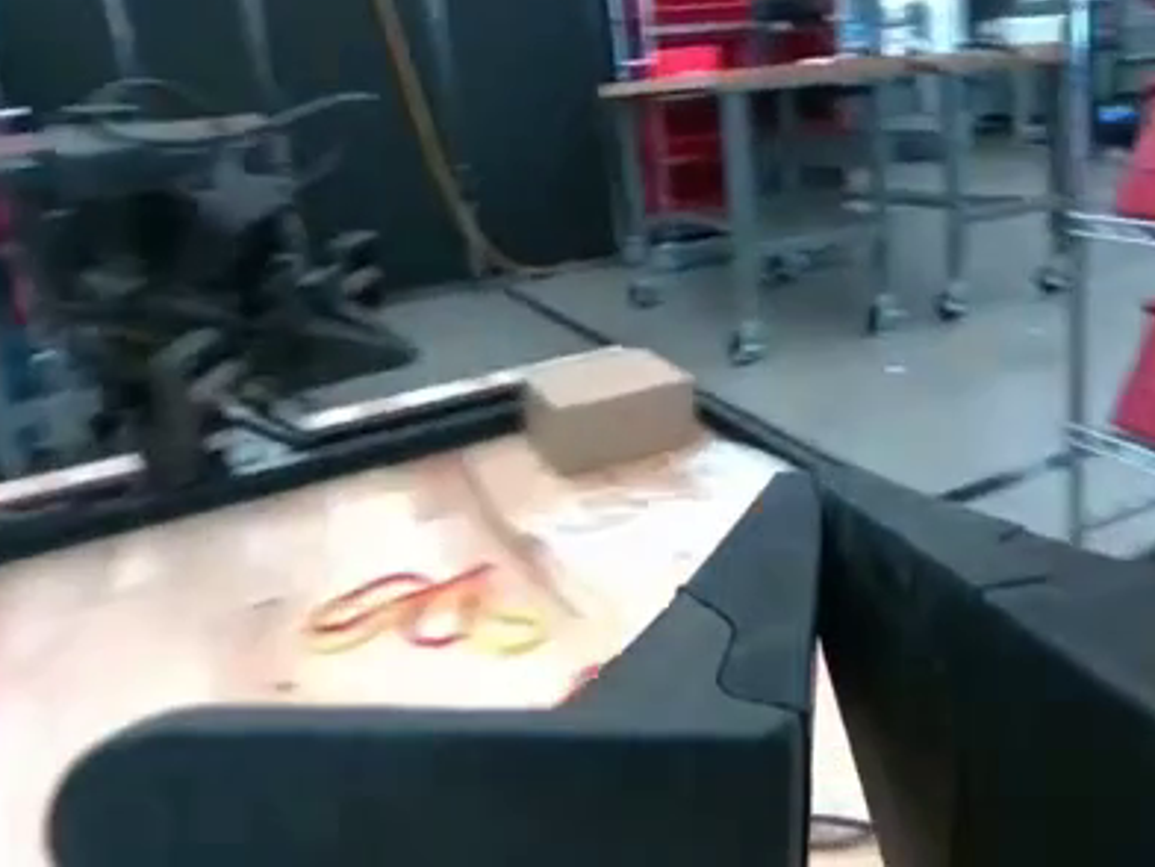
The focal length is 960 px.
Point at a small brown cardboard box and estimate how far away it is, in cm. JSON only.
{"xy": [608, 399], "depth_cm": 68.4}
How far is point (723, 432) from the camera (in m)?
0.71
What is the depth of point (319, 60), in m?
4.34
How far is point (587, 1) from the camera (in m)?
4.71
